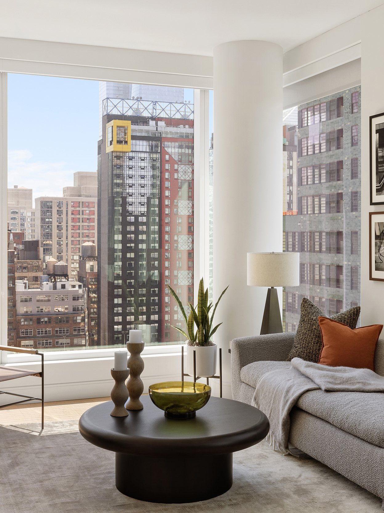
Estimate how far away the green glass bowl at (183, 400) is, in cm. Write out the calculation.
Edges: (148, 393), (210, 393)
Real size ~ 31.7 cm
Apparent size = 210 - 148 = 62 px
Focal length ~ 620 px
Distance = focal length * real size / apparent size = 620 * 31.7 / 62 = 317.0 cm
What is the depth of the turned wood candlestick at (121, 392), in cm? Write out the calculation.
Edges: (120, 370), (119, 416)
Real size ~ 24.0 cm
Apparent size = sqrt((120 - 119)**2 + (416 - 370)**2) = 46 px
Distance = focal length * real size / apparent size = 620 * 24.0 / 46 = 323.5 cm
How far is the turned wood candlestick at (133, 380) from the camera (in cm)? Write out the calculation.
Edges: (135, 342), (134, 410)
Real size ~ 35.8 cm
Apparent size = sqrt((135 - 134)**2 + (410 - 342)**2) = 68 px
Distance = focal length * real size / apparent size = 620 * 35.8 / 68 = 326.4 cm
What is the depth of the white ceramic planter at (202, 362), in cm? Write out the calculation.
Edges: (184, 360), (217, 360)
Real size ~ 25.5 cm
Apparent size = 217 - 184 = 33 px
Distance = focal length * real size / apparent size = 620 * 25.5 / 33 = 479.1 cm
